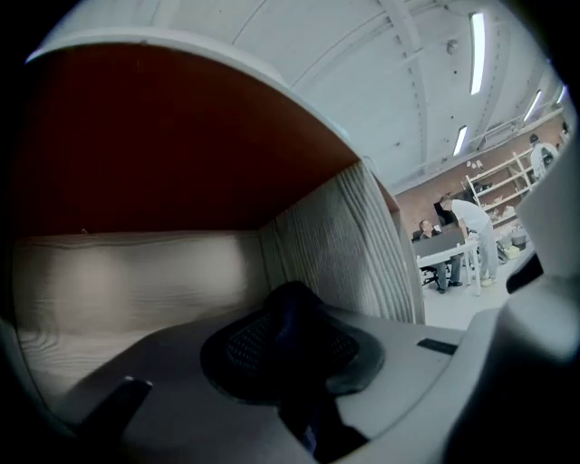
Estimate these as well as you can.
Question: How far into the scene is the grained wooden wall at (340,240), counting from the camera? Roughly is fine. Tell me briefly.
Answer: The grained wooden wall at (340,240) sits about 9 centimeters away.

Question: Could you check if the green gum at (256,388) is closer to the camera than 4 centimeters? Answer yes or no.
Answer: I can't tell, because I don't see any green gum.

